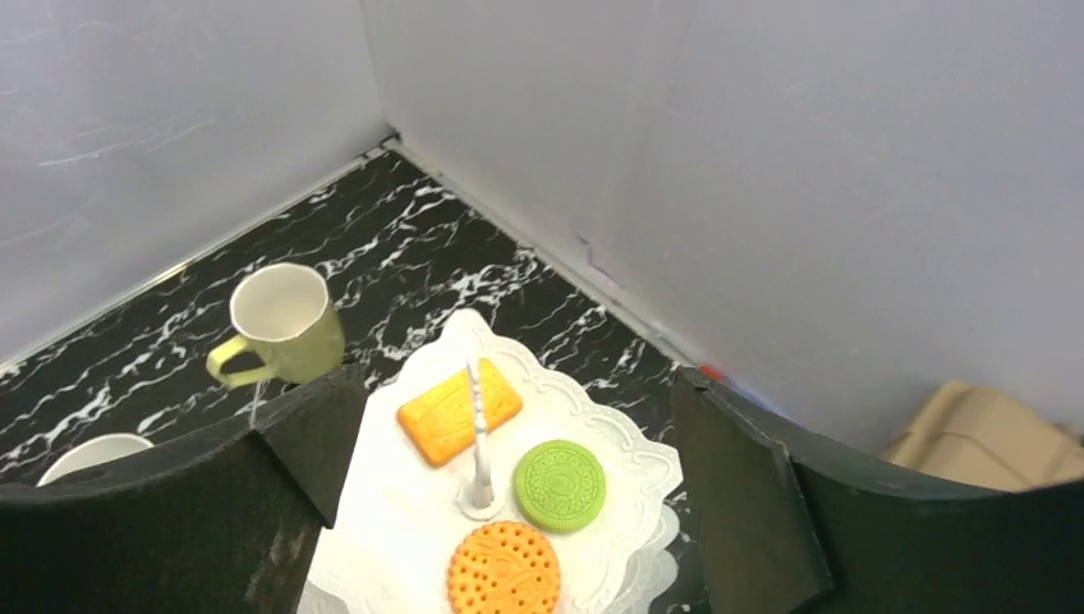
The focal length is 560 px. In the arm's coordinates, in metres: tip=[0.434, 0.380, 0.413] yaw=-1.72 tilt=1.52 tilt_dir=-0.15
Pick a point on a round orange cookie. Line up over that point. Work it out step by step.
Round orange cookie: at (504, 571)
Where the gripper would land: (506, 519)
Gap right in the picture ≈ -0.001 m
Gap up in the picture ≈ -0.022 m
Picture right, in the arm's axes = (cos(yaw), sin(yaw)) = (cos(-1.72), sin(-1.72)) = (-0.149, -0.989)
Picture up, in the arm's axes = (-sin(yaw), cos(yaw)) = (0.989, -0.149)
Move = gap right × picture right + gap up × picture up = -0.001 × (-0.149, -0.989) + (-0.022) × (0.989, -0.149) = (-0.022, 0.004) m
New position = tip + move = (0.434, 0.380) + (-0.022, 0.004) = (0.412, 0.384) m
Length of the move = √((-0.022)² + 0.004²) = 0.022 m
Already lined up (within 0.02 m)? 0.022 ≥ 0.02, so no
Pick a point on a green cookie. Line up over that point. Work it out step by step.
Green cookie: at (559, 484)
Where the gripper would land: (506, 519)
Gap right in the picture ≈ 0.024 m
Gap up in the picture ≈ 0.016 m
Picture right, in the arm's axes = (cos(yaw), sin(yaw)) = (cos(-1.72), sin(-1.72)) = (-0.149, -0.989)
Picture up, in the arm's axes = (-sin(yaw), cos(yaw)) = (0.989, -0.149)
Move = gap right × picture right + gap up × picture up = 0.024 × (-0.149, -0.989) + 0.016 × (0.989, -0.149) = (0.012, -0.026) m
New position = tip + move = (0.434, 0.380) + (0.012, -0.026) = (0.446, 0.354) m
Length of the move = √(0.012² + (-0.026)²) = 0.029 m
Already lined up (within 0.02 m)? 0.029 ≥ 0.02, so no
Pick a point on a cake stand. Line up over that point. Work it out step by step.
Cake stand: at (384, 537)
Where the gripper would land: (506, 519)
Gap right in the picture ≈ -0.055 m
Gap up in the picture ≈ -0.007 m
Picture right, in the arm's axes = (cos(yaw), sin(yaw)) = (cos(-1.72), sin(-1.72)) = (-0.149, -0.989)
Picture up, in the arm's axes = (-sin(yaw), cos(yaw)) = (0.989, -0.149)
Move = gap right × picture right + gap up × picture up = -0.055 × (-0.149, -0.989) + (-0.007) × (0.989, -0.149) = (0.001, 0.055) m
New position = tip + move = (0.434, 0.380) + (0.001, 0.055) = (0.435, 0.435) m
Length of the move = √(0.001² + 0.055²) = 0.055 m
Already lined up (within 0.02 m)? 0.055 ≥ 0.02, so no
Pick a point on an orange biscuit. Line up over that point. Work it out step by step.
Orange biscuit: at (458, 412)
Where the gripper would land: (506, 519)
Gap right in the picture ≈ -0.025 m
Gap up in the picture ≈ 0.051 m
Picture right, in the arm's axes = (cos(yaw), sin(yaw)) = (cos(-1.72), sin(-1.72)) = (-0.149, -0.989)
Picture up, in the arm's axes = (-sin(yaw), cos(yaw)) = (0.989, -0.149)
Move = gap right × picture right + gap up × picture up = -0.025 × (-0.149, -0.989) + 0.051 × (0.989, -0.149) = (0.054, 0.017) m
New position = tip + move = (0.434, 0.380) + (0.054, 0.017) = (0.488, 0.397) m
Length of the move = √(0.054² + 0.017²) = 0.057 m
Already lined up (within 0.02 m)? 0.057 ≥ 0.02, so no
